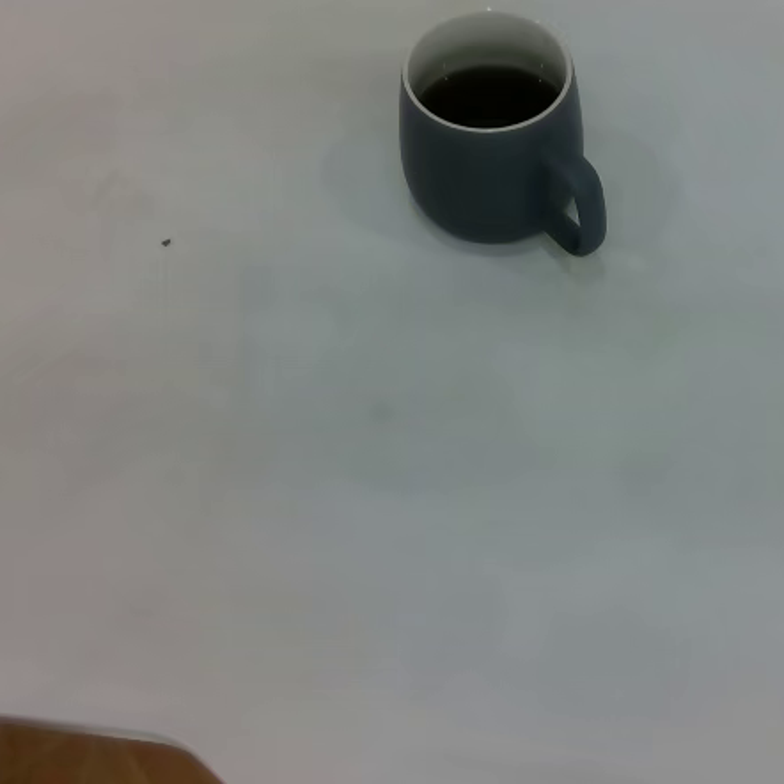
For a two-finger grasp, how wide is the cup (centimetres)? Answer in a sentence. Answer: The width of the cup is 9.3 cm.
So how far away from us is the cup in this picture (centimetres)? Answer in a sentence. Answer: The camera is separated from the cup by 51.3 cm.
